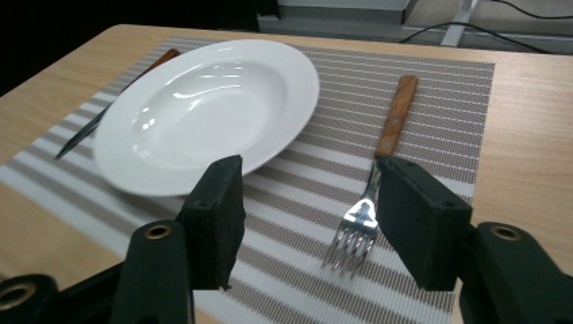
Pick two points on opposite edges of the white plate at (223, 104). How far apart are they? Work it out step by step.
Real size ≈ 20.5 cm
Edges: (95, 154), (317, 78)
Size in pixels = sqrt((317 - 95)^2 + (154 - 78)^2) = 235 px
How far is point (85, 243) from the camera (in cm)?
23.7
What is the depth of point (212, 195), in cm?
7.5
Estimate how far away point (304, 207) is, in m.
0.218
